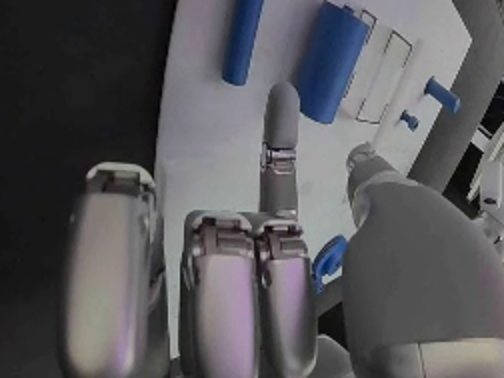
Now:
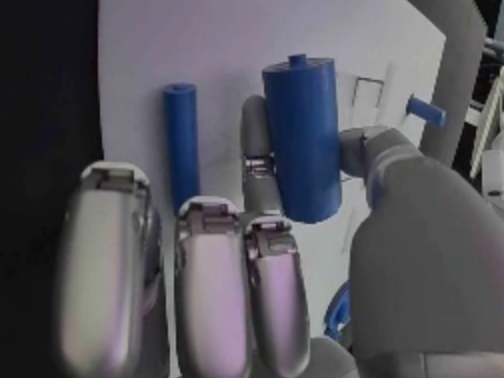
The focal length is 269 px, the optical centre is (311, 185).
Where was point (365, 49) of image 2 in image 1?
[402, 15]
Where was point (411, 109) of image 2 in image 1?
[429, 89]
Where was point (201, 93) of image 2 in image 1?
out of view
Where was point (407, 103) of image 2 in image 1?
[426, 82]
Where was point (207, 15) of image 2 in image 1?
out of view
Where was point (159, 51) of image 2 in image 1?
out of view
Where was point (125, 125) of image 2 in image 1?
out of view
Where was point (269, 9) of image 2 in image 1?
out of view
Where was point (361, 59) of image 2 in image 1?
[397, 22]
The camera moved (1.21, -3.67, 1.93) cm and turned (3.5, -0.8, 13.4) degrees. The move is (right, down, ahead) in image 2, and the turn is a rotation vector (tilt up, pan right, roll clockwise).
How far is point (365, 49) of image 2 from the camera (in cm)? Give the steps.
Match in image 1: (402, 15)
Lens distortion: too large to triangulate
Depth by eye: about 19.7 cm
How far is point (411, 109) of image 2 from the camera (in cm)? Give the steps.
Match in image 1: (429, 89)
Lens distortion: too large to triangulate
Depth by eye: about 27.9 cm
